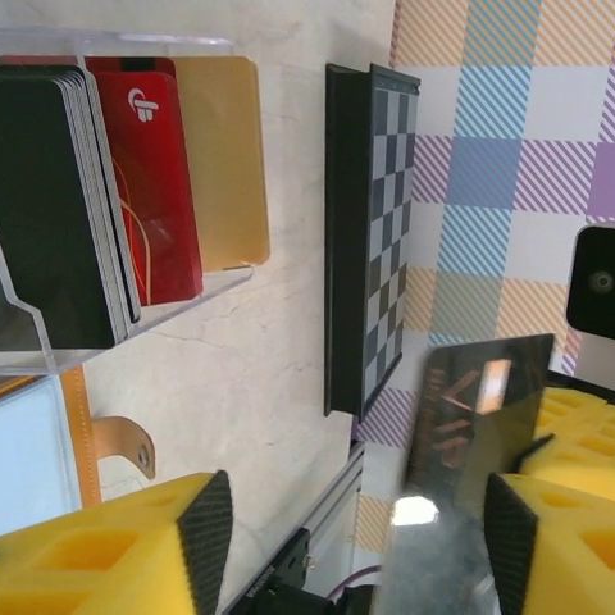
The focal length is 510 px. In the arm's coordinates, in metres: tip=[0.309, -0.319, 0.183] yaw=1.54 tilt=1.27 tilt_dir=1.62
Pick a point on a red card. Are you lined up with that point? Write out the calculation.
Red card: at (140, 101)
Where the gripper would land if it went straight down: left of the picture
Gap right in the picture ~ 0.085 m
Gap up in the picture ~ 0.071 m
Picture right, in the arm's axes = (cos(yaw), sin(yaw)) = (cos(1.54), sin(1.54)) = (0.031, 1.000)
Picture up, in the arm's axes = (-sin(yaw), cos(yaw)) = (-1.000, 0.031)
Move = gap right * picture right + gap up * picture up = 0.085 * (0.031, 1.000) + 0.071 * (-1.000, 0.031) = (-0.068, 0.087) m
Goal = tip + move = (0.309, -0.319) + (-0.068, 0.087) = (0.241, -0.232) m
Distance to move = sqrt((-0.068)**2 + 0.087**2) = 0.110 m
Lined up (within 0.02 m)? 0.110 >= 0.02, so no
